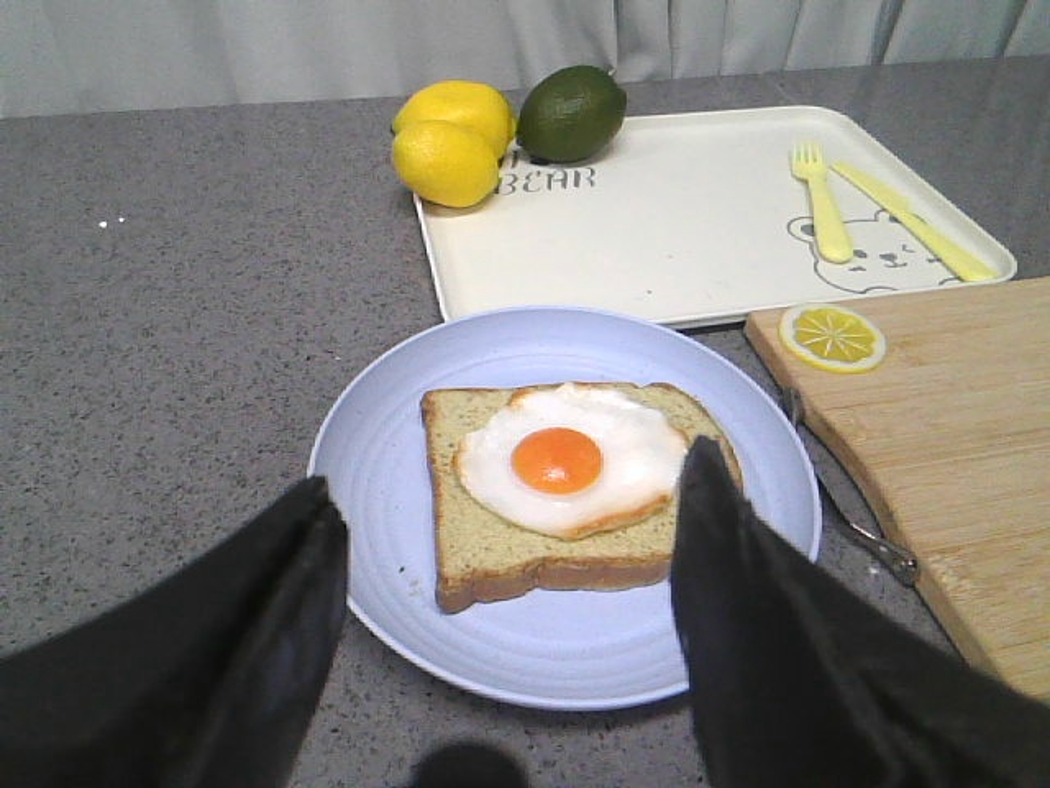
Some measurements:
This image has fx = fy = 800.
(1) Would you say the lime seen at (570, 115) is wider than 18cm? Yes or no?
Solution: no
